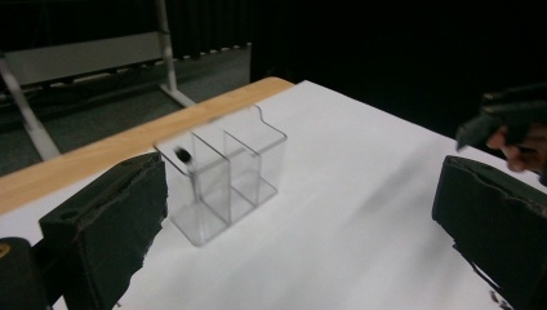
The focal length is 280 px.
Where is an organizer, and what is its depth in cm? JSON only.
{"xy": [222, 158], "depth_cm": 25.0}
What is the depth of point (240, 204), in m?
0.306
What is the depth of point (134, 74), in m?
2.052
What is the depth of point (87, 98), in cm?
173.4
